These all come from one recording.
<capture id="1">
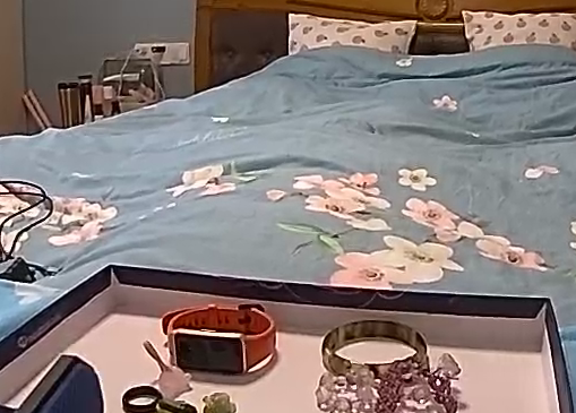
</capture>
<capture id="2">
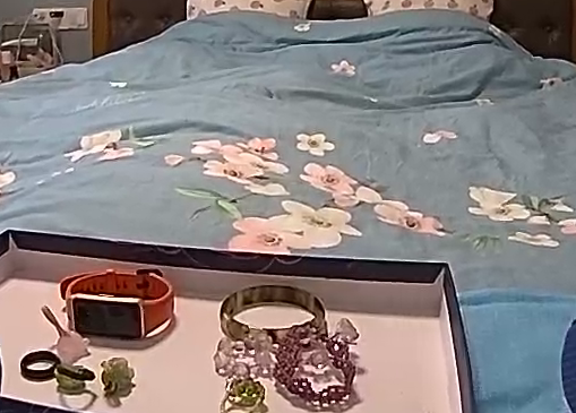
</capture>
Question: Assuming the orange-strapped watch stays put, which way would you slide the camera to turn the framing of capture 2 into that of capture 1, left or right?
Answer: Left.

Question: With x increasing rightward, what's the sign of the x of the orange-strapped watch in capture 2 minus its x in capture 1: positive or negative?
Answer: Negative.

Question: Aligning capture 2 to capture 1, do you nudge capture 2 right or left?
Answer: Right.

